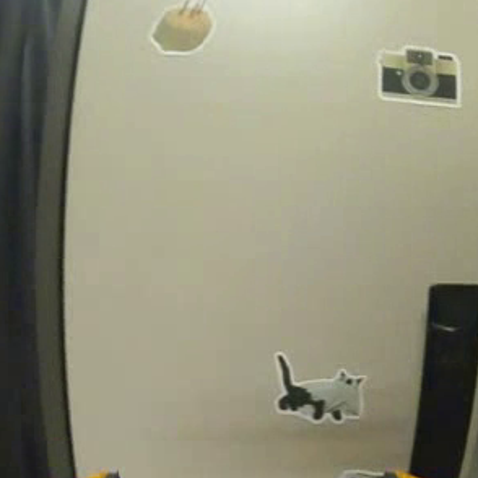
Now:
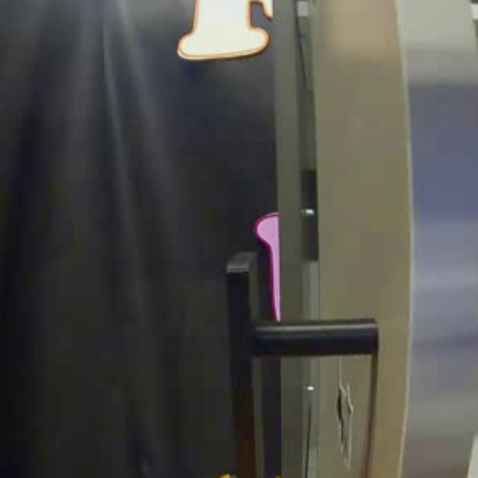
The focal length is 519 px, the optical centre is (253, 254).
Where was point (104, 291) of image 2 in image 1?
[3, 308]
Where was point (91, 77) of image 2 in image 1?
[7, 92]
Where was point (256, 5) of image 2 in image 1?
hidden
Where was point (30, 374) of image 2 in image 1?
out of view
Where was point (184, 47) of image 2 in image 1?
hidden
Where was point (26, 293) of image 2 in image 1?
out of view
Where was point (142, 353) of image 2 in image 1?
[39, 373]
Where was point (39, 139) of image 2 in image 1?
out of view
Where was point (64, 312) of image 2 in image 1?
out of view
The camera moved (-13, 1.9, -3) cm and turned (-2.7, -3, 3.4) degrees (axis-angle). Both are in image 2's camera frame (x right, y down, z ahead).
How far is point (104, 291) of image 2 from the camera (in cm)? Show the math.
Same point in image 1: (3, 308)
Lens distortion: too large to triangulate
Depth by eye ≈ 92.8 cm
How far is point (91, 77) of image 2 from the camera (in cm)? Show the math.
Same point in image 1: (7, 92)
Lens distortion: too large to triangulate
Depth by eye ≈ 88.8 cm
